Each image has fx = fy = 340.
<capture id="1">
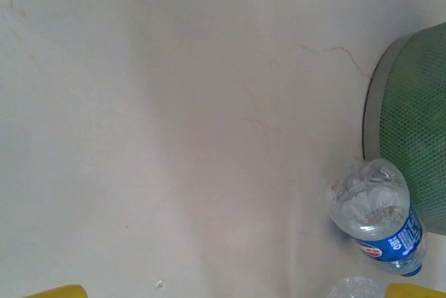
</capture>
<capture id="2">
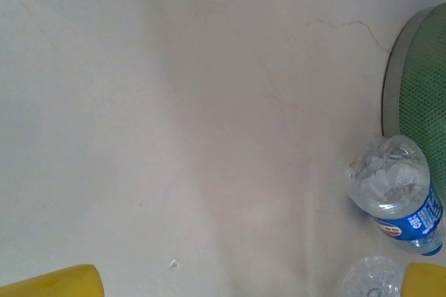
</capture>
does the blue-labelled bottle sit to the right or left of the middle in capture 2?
right
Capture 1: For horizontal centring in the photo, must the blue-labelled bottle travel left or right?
left
